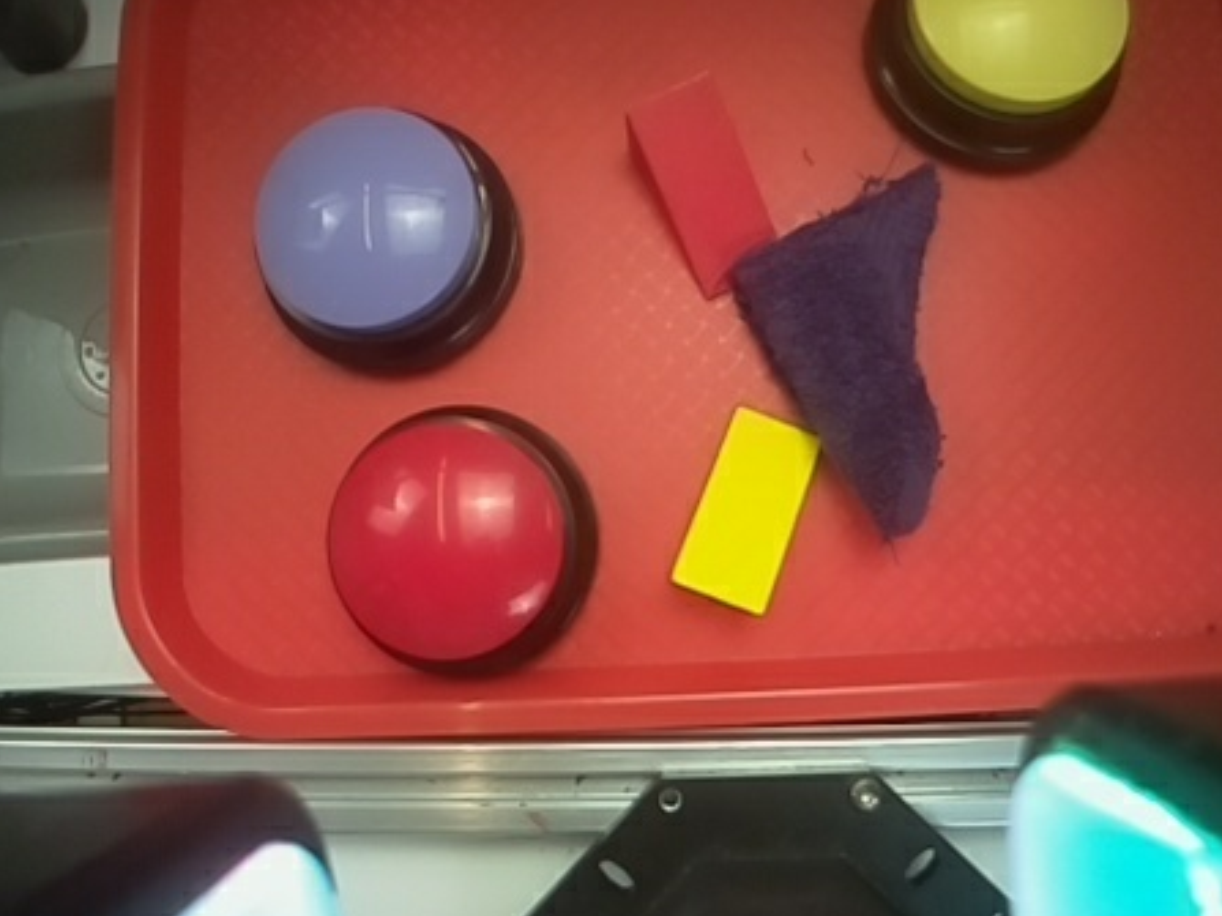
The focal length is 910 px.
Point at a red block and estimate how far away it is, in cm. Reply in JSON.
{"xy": [698, 181], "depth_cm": 28.8}
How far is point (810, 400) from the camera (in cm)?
28.5
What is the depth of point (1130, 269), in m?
0.30
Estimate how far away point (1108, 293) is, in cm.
30.5
